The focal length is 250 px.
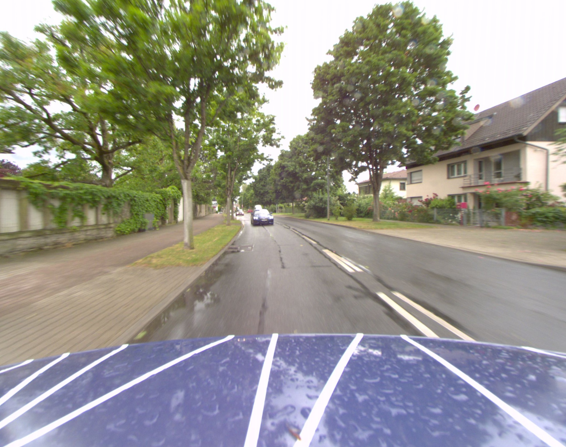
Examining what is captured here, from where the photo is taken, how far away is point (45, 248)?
772cm

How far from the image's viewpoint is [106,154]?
12568 mm

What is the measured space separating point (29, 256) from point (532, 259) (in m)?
14.0

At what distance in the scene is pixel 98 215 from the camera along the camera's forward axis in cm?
1025

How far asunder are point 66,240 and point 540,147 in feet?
88.2

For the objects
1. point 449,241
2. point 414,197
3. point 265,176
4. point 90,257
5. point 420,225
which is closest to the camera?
point 90,257

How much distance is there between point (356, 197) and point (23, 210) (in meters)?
30.8

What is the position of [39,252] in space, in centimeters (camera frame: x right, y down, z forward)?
(-753, 87, 756)

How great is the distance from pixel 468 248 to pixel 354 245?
145 inches

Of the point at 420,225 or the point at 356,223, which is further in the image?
the point at 356,223

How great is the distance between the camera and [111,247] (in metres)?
9.49

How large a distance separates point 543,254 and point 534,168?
14338mm

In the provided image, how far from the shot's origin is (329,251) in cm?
909

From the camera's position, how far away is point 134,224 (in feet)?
42.4

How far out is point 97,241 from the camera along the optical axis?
10.2 m

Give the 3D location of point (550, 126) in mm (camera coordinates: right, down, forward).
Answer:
(17941, -6537, 17070)

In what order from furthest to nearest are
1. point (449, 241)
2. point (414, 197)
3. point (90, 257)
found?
1. point (414, 197)
2. point (449, 241)
3. point (90, 257)

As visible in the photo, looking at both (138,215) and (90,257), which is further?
(138,215)

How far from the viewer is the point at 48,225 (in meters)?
7.86

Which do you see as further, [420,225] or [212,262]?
[420,225]

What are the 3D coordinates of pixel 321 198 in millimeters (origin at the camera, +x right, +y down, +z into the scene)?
(3990, -2692, 26741)

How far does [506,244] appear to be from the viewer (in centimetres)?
913

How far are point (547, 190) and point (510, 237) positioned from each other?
34.6 ft
